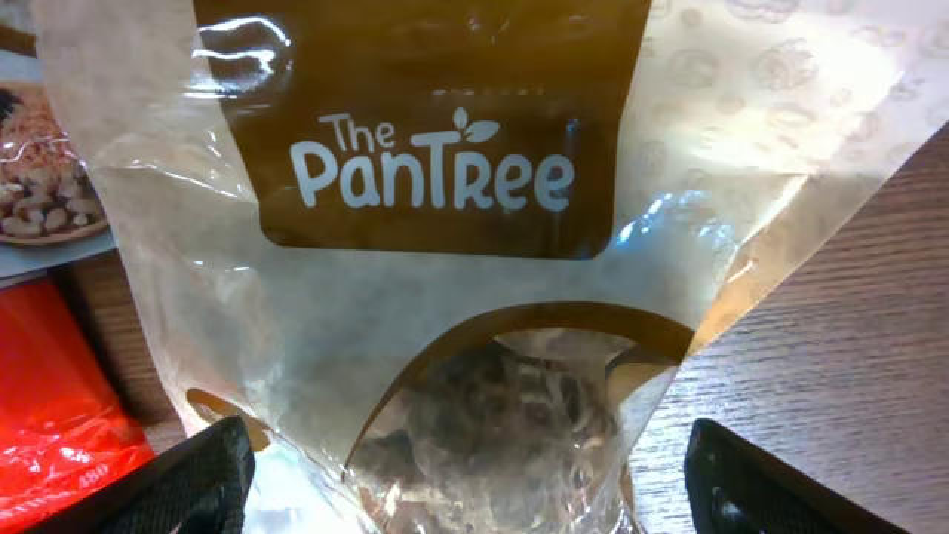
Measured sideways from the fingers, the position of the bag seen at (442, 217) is 0.5 centimetres to the left.
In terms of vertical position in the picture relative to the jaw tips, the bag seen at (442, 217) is further up.
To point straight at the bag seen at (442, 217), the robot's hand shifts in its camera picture up.
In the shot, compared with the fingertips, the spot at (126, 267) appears higher.
